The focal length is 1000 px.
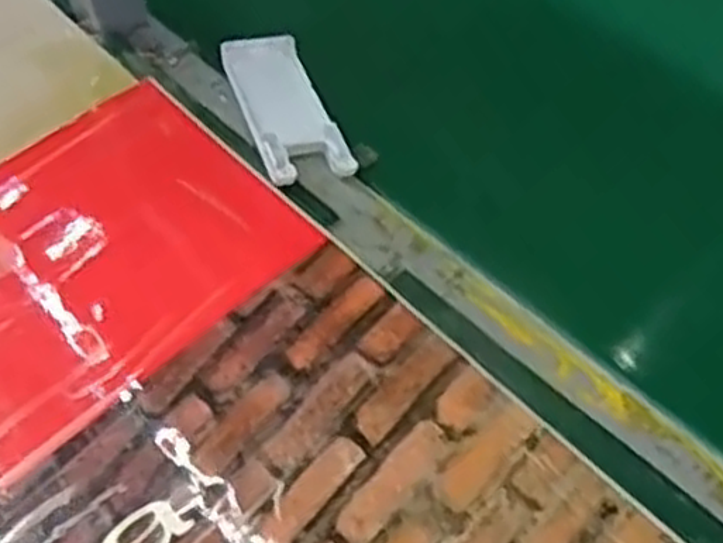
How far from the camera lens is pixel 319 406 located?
1.298 ft

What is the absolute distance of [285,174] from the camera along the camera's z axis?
1.499 feet

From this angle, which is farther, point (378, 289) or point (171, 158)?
point (171, 158)

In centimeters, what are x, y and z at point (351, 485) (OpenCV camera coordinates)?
(-0.4, 8.0, 37.8)

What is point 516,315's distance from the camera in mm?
424

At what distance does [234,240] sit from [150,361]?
0.068 metres

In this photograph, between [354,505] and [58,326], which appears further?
[58,326]

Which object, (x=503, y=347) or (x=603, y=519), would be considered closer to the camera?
(x=603, y=519)

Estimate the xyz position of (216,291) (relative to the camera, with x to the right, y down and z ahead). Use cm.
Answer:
(-6.2, 0.8, 42.7)

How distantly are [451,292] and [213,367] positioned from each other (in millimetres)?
105

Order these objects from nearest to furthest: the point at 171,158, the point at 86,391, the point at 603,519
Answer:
the point at 603,519, the point at 86,391, the point at 171,158

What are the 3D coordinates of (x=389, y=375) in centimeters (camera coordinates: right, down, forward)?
(1.1, 4.2, 40.2)

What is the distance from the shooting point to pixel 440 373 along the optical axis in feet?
1.319

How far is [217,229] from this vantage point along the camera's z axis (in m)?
0.450

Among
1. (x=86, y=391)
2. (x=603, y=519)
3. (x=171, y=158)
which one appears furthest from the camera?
(x=171, y=158)

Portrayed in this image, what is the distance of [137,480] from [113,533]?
22 millimetres

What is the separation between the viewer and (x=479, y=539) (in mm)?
365

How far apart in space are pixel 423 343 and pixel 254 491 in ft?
0.294

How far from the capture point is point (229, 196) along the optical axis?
463mm

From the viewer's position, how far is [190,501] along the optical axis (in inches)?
14.95

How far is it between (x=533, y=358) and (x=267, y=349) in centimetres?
10.9

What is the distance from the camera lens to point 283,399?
0.399 metres

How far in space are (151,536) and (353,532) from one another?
0.247ft
